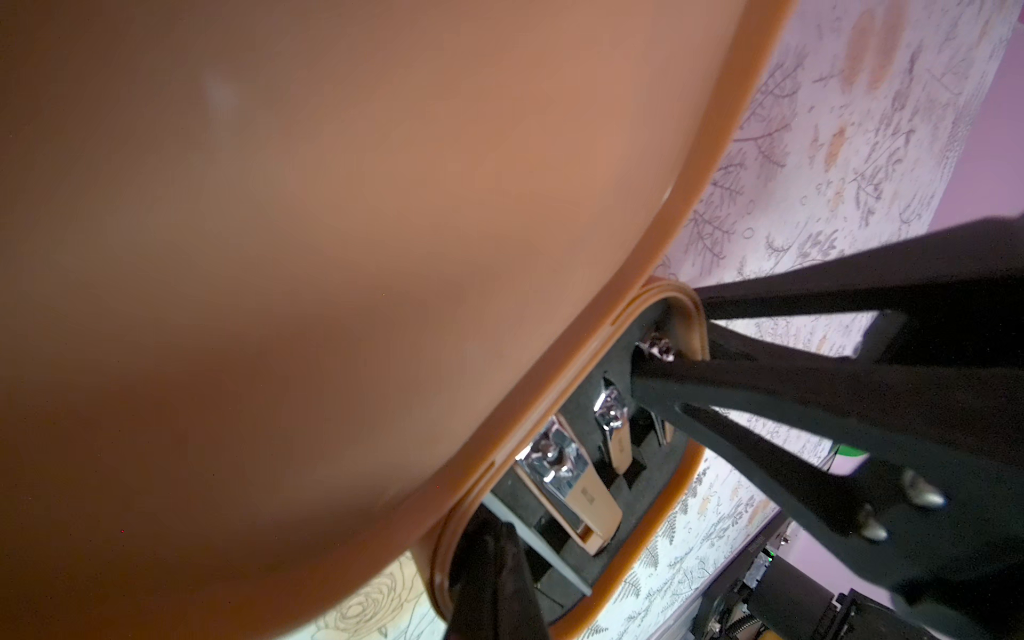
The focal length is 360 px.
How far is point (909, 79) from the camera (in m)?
0.20
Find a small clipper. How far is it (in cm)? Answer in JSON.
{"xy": [552, 463], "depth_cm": 10.1}
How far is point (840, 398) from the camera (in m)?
0.08
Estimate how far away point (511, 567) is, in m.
0.07
